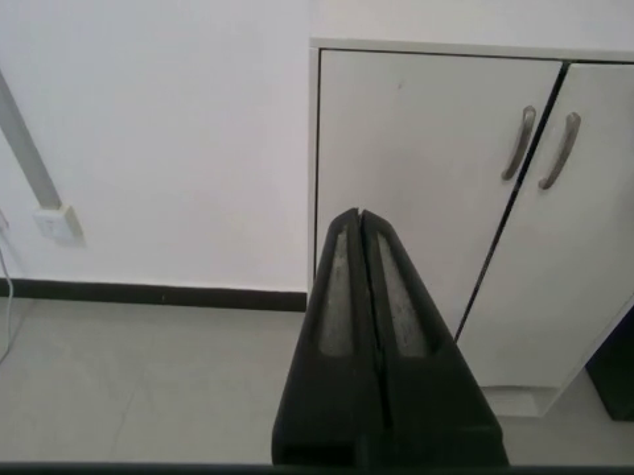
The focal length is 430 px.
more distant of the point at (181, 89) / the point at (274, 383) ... The point at (274, 383).
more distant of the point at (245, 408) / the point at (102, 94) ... The point at (245, 408).
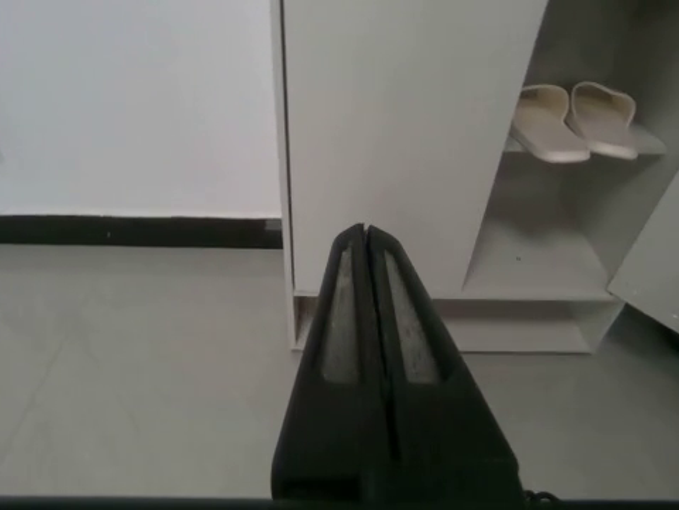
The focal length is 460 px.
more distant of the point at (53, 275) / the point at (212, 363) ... The point at (53, 275).
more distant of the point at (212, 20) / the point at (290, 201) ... The point at (212, 20).
